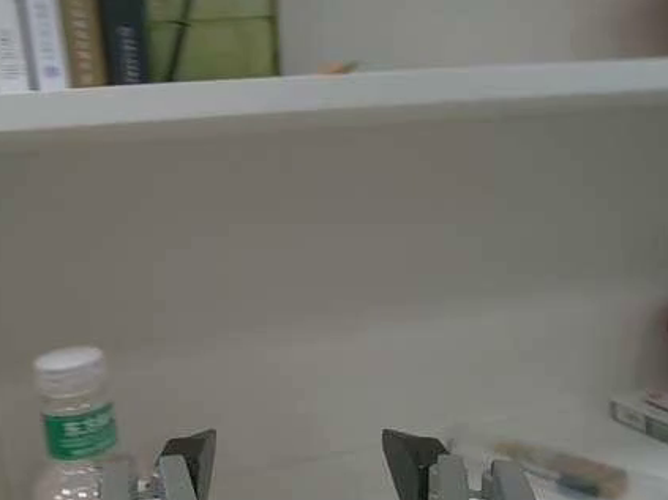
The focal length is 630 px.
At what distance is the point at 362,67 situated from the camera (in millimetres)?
595

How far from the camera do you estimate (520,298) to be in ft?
2.243

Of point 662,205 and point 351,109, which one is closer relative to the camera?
point 351,109

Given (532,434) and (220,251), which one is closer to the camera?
(220,251)

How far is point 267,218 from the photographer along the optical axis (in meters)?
0.578

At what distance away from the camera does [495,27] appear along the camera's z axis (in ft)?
2.084

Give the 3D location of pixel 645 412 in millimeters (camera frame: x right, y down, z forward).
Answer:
(321, 170, 668)

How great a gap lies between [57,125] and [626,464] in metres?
0.578

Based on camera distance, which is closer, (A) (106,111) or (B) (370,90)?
(A) (106,111)

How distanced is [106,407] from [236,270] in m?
0.246

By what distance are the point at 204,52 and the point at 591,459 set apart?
0.511 metres

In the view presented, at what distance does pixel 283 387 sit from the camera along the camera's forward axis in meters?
0.604

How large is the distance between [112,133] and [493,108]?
0.826 feet

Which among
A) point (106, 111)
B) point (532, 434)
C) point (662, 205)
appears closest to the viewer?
point (106, 111)

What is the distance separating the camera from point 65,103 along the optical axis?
29.2 cm

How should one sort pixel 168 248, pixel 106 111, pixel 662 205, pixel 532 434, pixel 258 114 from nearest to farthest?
1. pixel 106 111
2. pixel 258 114
3. pixel 168 248
4. pixel 532 434
5. pixel 662 205

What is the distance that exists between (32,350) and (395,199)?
36.4 cm

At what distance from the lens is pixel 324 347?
2.015 feet

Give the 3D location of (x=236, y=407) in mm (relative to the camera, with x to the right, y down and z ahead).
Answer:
(-95, 153, 591)

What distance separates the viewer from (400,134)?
612 millimetres

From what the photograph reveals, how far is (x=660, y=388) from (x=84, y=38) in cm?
72.7

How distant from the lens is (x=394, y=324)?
0.637 m

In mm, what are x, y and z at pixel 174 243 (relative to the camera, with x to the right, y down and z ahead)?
(-143, -6, 551)
